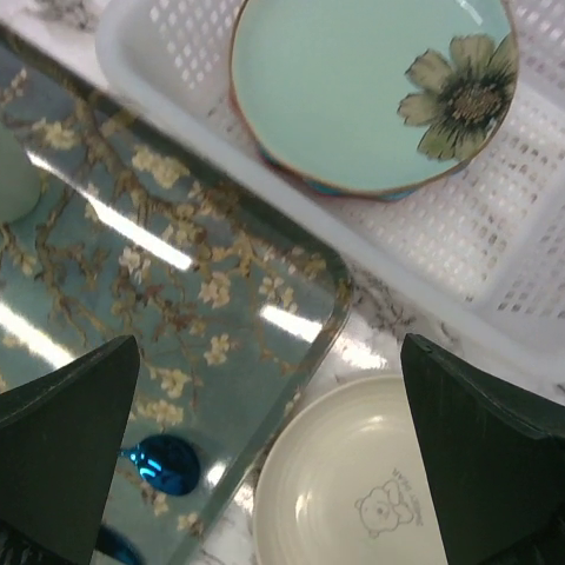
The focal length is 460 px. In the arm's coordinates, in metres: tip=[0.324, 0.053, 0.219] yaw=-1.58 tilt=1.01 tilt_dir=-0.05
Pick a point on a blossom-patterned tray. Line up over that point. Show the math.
Blossom-patterned tray: at (140, 244)
Where the gripper would land: (261, 347)
Error right in the image ≈ -0.091 m
Error up in the image ≈ 0.078 m
Image right, in the arm's axes = (cos(yaw), sin(yaw)) = (cos(-1.58), sin(-1.58)) = (-0.009, -1.000)
Image up, in the arm's axes = (-sin(yaw), cos(yaw)) = (1.000, -0.009)
Move = error right × image right + error up × image up = -0.091 × (-0.009, -1.000) + 0.078 × (1.000, -0.009) = (0.079, 0.090) m
New position = tip + move = (0.324, 0.053) + (0.079, 0.090) = (0.403, 0.143) m
Length of the move = √(0.079² + 0.090²) = 0.120 m
Lined up before the move (within 0.02 m)? 0.120 ≥ 0.02, so no
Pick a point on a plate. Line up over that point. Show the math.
Plate: at (371, 99)
Where the gripper would land: (261, 347)
Error right in the image ≈ 0.077 m
Error up in the image ≈ 0.172 m
Image right, in the arm's axes = (cos(yaw), sin(yaw)) = (cos(-1.58), sin(-1.58)) = (-0.009, -1.000)
Image up, in the arm's axes = (-sin(yaw), cos(yaw)) = (1.000, -0.009)
Move = error right × image right + error up × image up = 0.077 × (-0.009, -1.000) + 0.172 × (1.000, -0.009) = (0.171, -0.079) m
New position = tip + move = (0.324, 0.053) + (0.171, -0.079) = (0.495, -0.026) m
Length of the move = √(0.171² + (-0.079)²) = 0.188 m
Lined up before the move (within 0.02 m)? 0.188 ≥ 0.02, so no
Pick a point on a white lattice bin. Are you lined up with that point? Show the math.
White lattice bin: at (531, 252)
Where the gripper would land: (261, 347)
Error right in the image ≈ 0.210 m
Error up in the image ≈ 0.070 m
Image right, in the arm's axes = (cos(yaw), sin(yaw)) = (cos(-1.58), sin(-1.58)) = (-0.009, -1.000)
Image up, in the arm's axes = (-sin(yaw), cos(yaw)) = (1.000, -0.009)
Move = error right × image right + error up × image up = 0.210 × (-0.009, -1.000) + 0.070 × (1.000, -0.009) = (0.068, -0.211) m
New position = tip + move = (0.324, 0.053) + (0.068, -0.211) = (0.392, -0.158) m
Length of the move = √(0.068² + (-0.211)²) = 0.222 m
Lined up (within 0.02 m)? 0.222 ≥ 0.02, so no
